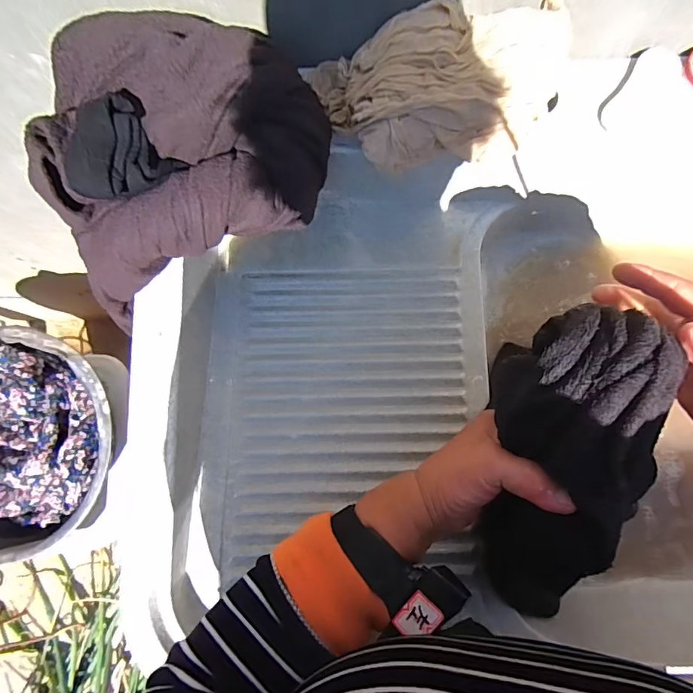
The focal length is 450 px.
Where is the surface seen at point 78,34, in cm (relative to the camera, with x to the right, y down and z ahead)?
(-19.4, -22.5, 36.6)

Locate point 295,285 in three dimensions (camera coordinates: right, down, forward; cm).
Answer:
(-5.3, -6.3, 49.8)

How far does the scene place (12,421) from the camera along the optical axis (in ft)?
2.582

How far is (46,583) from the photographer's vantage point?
112.8 cm

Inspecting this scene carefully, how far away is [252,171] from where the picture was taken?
1.208ft

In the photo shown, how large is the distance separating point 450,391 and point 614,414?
0.225 meters

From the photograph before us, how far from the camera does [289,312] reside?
48.5 centimetres

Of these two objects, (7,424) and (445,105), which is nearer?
(445,105)

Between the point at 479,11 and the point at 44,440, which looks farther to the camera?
the point at 44,440

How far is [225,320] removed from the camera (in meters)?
0.486

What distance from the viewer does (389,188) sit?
51.1cm

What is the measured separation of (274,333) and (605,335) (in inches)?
12.64

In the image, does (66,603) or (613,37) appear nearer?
(613,37)

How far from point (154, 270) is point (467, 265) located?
0.307 m

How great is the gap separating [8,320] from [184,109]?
122.3 cm

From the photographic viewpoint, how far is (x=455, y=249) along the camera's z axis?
49.8 centimetres

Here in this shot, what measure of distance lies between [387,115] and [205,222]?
16.5 cm

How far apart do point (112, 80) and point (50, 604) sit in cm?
126.9

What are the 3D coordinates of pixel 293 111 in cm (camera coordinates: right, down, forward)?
(-3.9, -17.8, 36.8)

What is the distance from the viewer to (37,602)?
111.2cm

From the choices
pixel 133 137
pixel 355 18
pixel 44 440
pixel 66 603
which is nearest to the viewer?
pixel 133 137

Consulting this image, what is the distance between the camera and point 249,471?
0.427 meters

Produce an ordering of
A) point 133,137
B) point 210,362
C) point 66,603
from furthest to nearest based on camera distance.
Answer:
point 66,603 > point 210,362 > point 133,137
